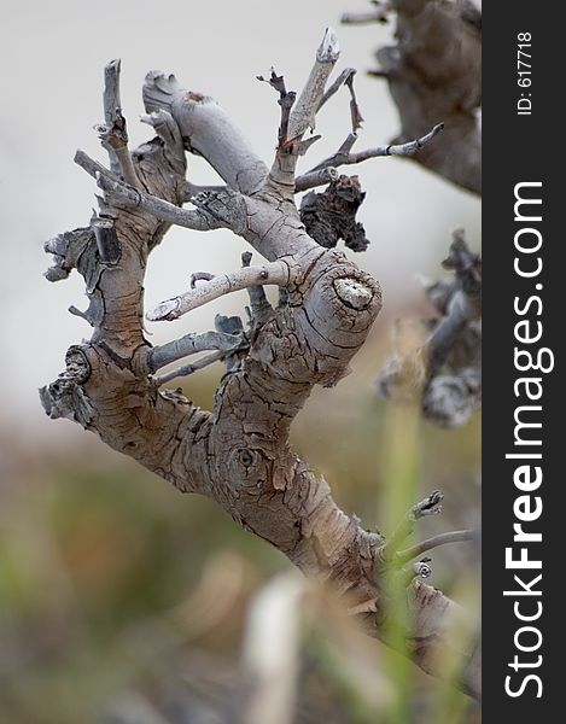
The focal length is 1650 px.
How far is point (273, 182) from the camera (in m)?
0.69
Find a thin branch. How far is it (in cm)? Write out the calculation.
Pixel: (145, 199)
Edges: (75, 162), (221, 227)
Size in pixels = √((221 - 75)² + (227 - 162)²) = 160 px
True size ≈ 6.4 cm
Distance from the camera = focal length · true size / size in pixels = 1650 · 6.4 / 160 = 66.0 cm
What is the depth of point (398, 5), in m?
0.91
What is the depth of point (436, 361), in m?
0.97
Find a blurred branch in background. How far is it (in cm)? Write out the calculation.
Pixel: (442, 346)
Edges: (427, 419), (461, 233)
Size in pixels = √((461 - 427)² + (419 - 233)²) = 189 px
True size ≈ 11.0 cm
Distance from the camera = focal length · true size / size in pixels = 1650 · 11.0 / 189 = 96.0 cm
